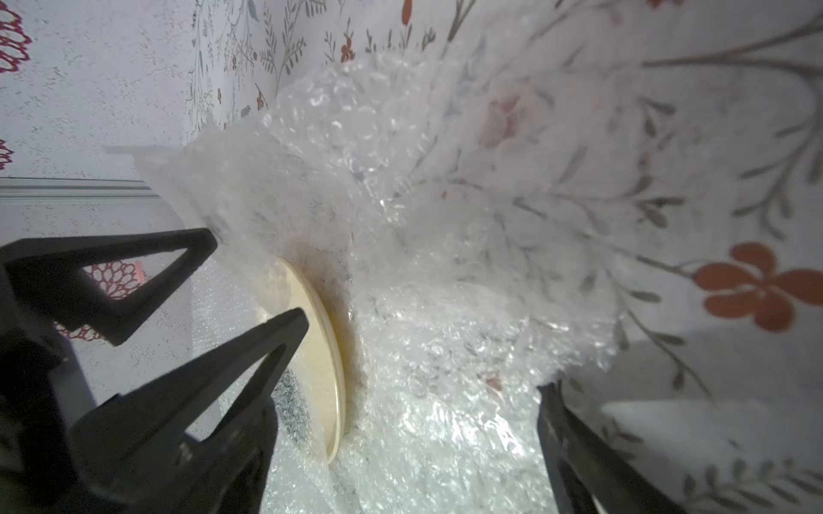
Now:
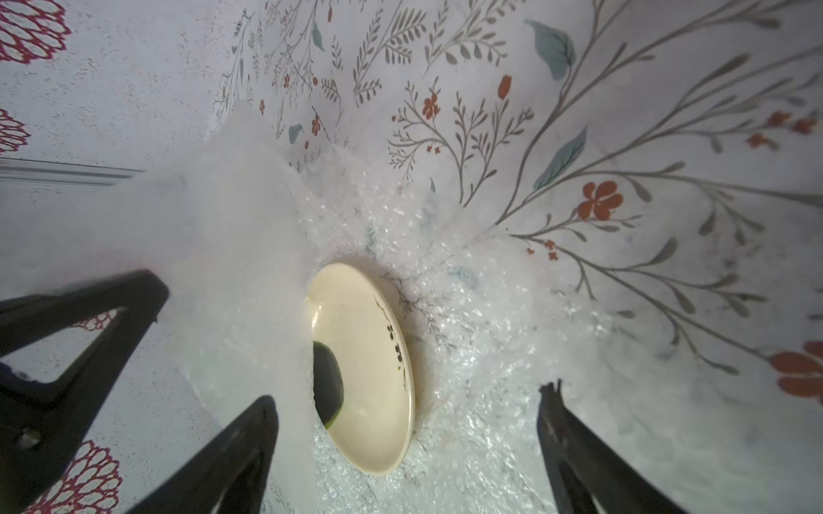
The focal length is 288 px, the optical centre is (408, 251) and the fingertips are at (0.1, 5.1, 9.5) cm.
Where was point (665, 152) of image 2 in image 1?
[565, 40]
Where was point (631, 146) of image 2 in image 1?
[529, 44]
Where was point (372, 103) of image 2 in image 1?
[300, 65]
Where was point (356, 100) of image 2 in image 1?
[287, 65]
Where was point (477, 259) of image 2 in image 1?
[403, 214]
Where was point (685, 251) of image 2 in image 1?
[591, 159]
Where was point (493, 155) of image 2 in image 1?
[404, 91]
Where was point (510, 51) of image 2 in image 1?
out of view
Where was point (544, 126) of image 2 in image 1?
[446, 45]
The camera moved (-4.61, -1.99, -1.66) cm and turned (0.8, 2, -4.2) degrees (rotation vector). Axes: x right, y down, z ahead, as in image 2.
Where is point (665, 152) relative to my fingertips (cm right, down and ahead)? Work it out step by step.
Match in image 1: (565, 40)
Lens distortion: small
Corrected for the turn = (565, 40) rotated by (-0.8, -2, 4.2) degrees = (565, 61)
Parallax in x = 565 - 665 = -100 px
Pixels from centre = 565 - 408 = 157 px
Depth = (focal length * move right - pixels from centre * move ahead) / parallax = (288 * (-4.61) - 157 * (-1.66)) / (-100) = (-1327.68 - (-260.62)) / (-100) = -1067.06 / (-100) = 10.7 cm
Right of the camera ~ 9.6 cm
Down from the camera ~ -3.4 cm
Offset = (right, down, depth) - fingertips = (9.6, -3.4, 10.7) - (0.1, 5.1, 9.5) = (9.5, -8.5, 1.2) cm
Would the fingertips close on that exact spot? no
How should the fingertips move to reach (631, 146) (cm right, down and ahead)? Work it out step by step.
Match in image 1: (529, 44)
Lens distortion: small
Corrected for the turn = (529, 44) rotated by (-0.8, -2, 4.2) degrees = (530, 62)
Parallax in x = 530 - 631 = -101 px
Pixels from centre = 530 - 408 = 122 px
Depth = (focal length * move right - pixels from centre * move ahead) / parallax = (288 * (-4.61) - 122 * (-1.66)) / (-101) = (-1327.68 - (-202.52)) / (-101) = -1125.16 / (-101) = 11.1 cm
Right of the camera ~ 8.6 cm
Down from the camera ~ -3.8 cm
Offset = (right, down, depth) - fingertips = (8.6, -3.8, 11.1) - (0.1, 5.1, 9.5) = (8.5, -8.9, 1.6) cm
Would the fingertips close on that exact spot? no
